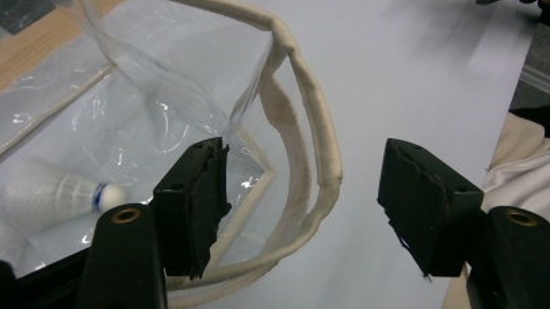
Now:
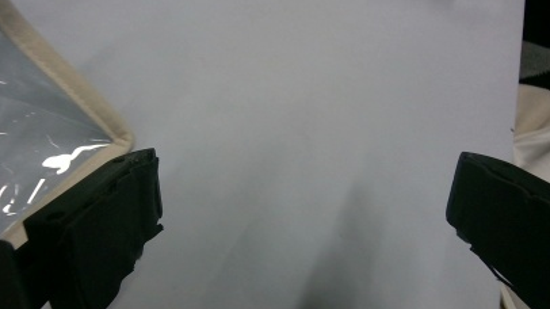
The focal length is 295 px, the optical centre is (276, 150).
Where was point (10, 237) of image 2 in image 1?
[235, 221]
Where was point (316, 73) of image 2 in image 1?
[370, 126]
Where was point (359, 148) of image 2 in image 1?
hidden
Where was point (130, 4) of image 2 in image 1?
[252, 71]
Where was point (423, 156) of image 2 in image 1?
hidden
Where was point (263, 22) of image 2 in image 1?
[336, 85]
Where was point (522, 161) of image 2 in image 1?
[500, 181]
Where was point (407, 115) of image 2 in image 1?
hidden
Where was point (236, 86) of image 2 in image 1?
hidden
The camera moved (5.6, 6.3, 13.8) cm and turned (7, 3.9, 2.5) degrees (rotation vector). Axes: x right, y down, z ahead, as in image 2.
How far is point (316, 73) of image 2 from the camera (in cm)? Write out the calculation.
In image 1: (370, 126)
Lens distortion: small
Corrected for the turn = (370, 126) rotated by (-7, -3.9, -2.5) degrees = (348, 159)
Parallax in y = 159 - 73 = 86 px
Pixels from centre = 159 - 150 = 9 px
Depth = (focal length · move down - pixels from centre · move ahead) / parallax = (295 · 6.3 - 9 · 13.8) / 86 = (1858.5 - 124.2) / 86 = 1734.3 / 86 = 20.2 cm
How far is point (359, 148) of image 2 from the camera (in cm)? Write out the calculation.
In image 1: hidden, so can't triangulate
Depth by eye ≈ 17.2 cm
